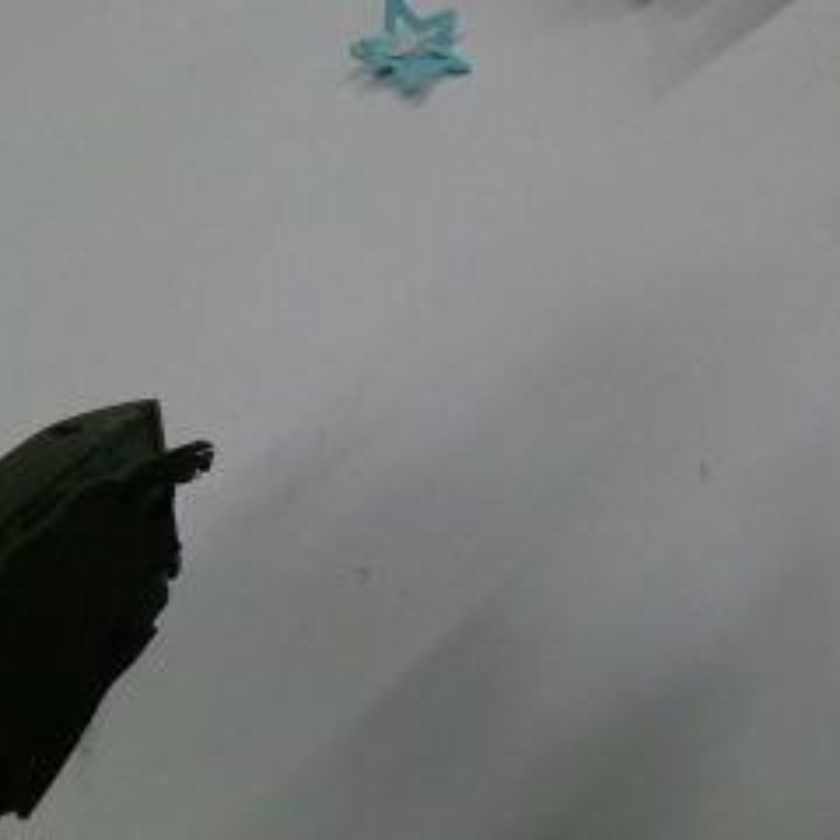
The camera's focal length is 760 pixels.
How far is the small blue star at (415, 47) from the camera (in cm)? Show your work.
Actual size ≈ 2.3 cm
Edges: (371, 38), (460, 57)
Size in pixels = √((460 − 371)² + (57 − 38)²) = 91 px
Depth = focal length × actual size / size in pixels = 760 × 2.3 / 91 = 19.2 cm
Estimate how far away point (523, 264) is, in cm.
16.7
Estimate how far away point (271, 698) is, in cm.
13.1
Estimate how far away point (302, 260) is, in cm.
17.3
